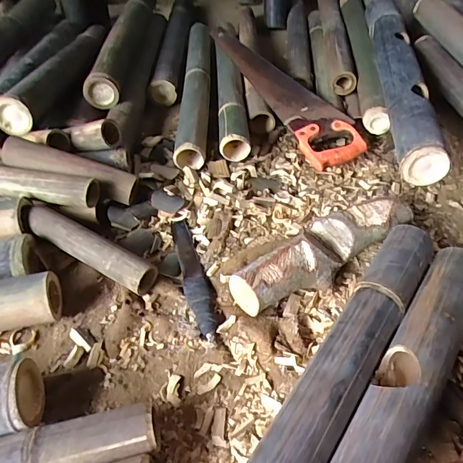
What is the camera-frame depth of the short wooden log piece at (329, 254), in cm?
64.9
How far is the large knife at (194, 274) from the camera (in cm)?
66.0
